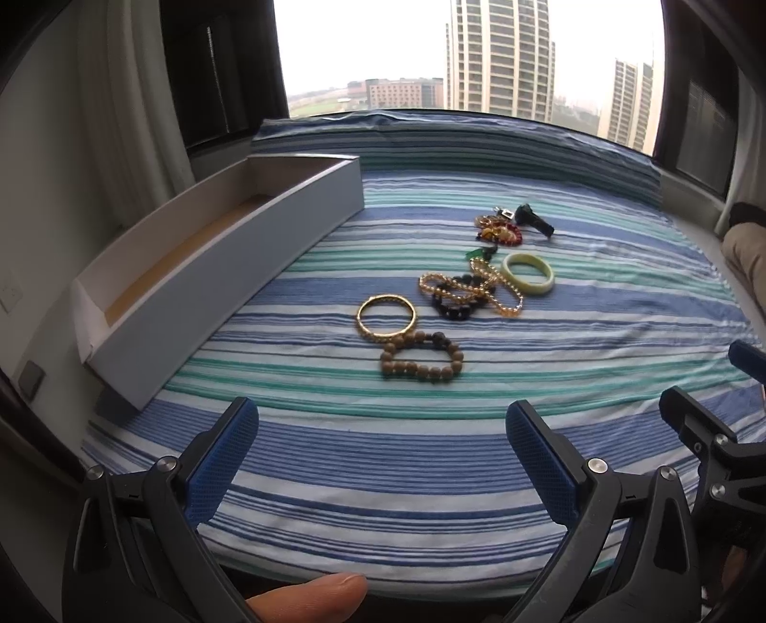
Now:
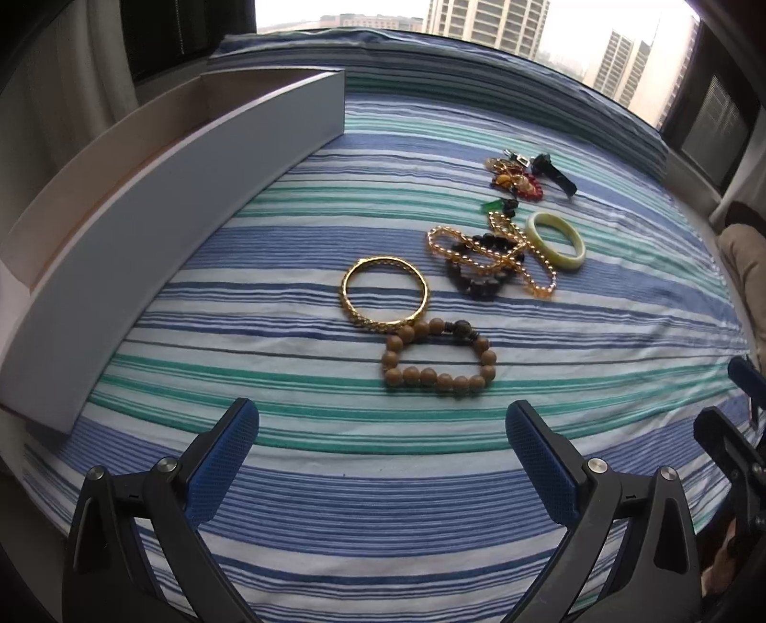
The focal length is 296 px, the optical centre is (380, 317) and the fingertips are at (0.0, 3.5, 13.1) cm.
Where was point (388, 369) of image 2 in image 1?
[384, 363]
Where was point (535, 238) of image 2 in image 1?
[506, 274]
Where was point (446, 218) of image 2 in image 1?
[437, 266]
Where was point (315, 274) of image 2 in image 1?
[340, 308]
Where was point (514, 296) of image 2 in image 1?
[484, 316]
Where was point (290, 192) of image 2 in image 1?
[324, 254]
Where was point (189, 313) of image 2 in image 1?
[251, 332]
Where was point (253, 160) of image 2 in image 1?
[296, 231]
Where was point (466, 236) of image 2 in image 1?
[447, 278]
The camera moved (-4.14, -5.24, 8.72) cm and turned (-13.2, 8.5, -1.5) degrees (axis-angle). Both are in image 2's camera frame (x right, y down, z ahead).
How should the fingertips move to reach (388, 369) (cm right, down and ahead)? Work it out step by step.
Match in image 1: (384, 363)
Lens distortion: small
Corrected for the turn = (384, 363) rotated by (13.2, -8.5, 1.5) degrees = (340, 294)
Shift in y = 294 - 369 = -75 px
Pixels from centre = 294 - 317 = -23 px
Depth = (focal length × move down - pixels from centre × move ahead) / shift = (296 × (-5.24) - (-23) × 8.72) / (-75) = (-1551.04 - (-200.56)) / (-75) = -1350.48 / (-75) = 18.0 cm
Right of the camera = (x - centre x) × depth / focal length = (388 - 380) × 18.0 / 296 = 0.5 cm
Down from the camera = (y - centre y) × depth / focal length = (369 - 317) × 18.0 / 296 = 3.2 cm
From the fingertips = (right, down, depth) - fingertips = (0.5, 3.2, 18.0) - (0.0, 3.5, 13.1) = (0.5, -0.3, 4.9) cm
Between the fingers? no
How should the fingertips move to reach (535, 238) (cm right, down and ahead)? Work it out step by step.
Match in image 1: (506, 274)
Lens distortion: too large to triangulate
Estimated depth ≈ 24.8 cm
Right of the camera ≈ 14.8 cm
Down from the camera ≈ -7.5 cm
From the fingertips = (right, down, depth) - fingertips = (14.8, -7.5, 24.8) - (0.0, 3.5, 13.1) = (14.8, -11.0, 11.7) cm
Between the fingers? no
